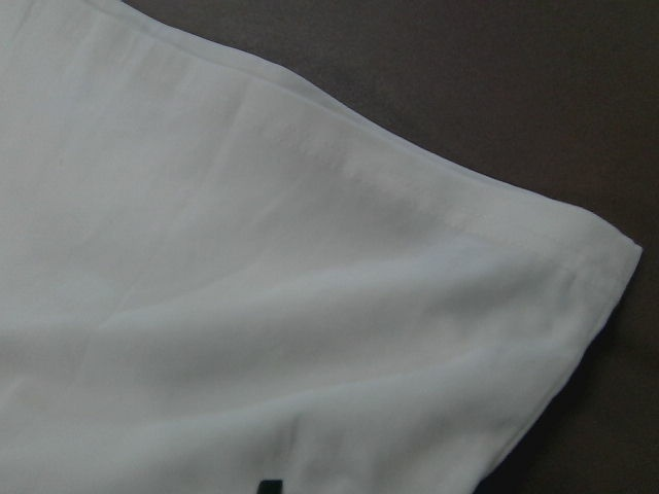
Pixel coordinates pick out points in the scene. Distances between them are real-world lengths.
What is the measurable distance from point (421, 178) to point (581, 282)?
0.064 meters

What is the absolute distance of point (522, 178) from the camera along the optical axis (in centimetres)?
17.0

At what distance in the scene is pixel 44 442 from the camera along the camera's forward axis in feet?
0.608

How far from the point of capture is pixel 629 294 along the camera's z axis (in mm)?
150

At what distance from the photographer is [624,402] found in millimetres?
142

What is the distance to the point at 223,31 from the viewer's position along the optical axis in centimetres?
23.0

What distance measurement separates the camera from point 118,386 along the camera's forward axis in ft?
0.615

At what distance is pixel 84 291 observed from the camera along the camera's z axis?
205mm

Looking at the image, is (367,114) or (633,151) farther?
(367,114)

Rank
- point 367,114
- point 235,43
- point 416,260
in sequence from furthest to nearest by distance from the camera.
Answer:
point 235,43
point 367,114
point 416,260

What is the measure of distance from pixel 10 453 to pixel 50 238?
92 mm

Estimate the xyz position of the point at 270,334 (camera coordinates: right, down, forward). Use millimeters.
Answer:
(-22, 33, 174)

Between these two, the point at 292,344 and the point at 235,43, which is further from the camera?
the point at 235,43

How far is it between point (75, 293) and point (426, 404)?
0.154 meters

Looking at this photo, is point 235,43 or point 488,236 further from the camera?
point 235,43

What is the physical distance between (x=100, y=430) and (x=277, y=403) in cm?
7.5

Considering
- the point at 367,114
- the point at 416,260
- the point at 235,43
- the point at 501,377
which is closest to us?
the point at 501,377

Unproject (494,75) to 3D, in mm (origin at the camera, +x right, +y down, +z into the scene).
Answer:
(63, -65, 183)

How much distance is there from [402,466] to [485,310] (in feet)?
0.184

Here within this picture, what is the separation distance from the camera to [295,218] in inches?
7.38

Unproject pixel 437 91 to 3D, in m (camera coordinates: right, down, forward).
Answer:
(0.042, -0.061, 0.189)

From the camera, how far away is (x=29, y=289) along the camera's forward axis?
0.213 metres
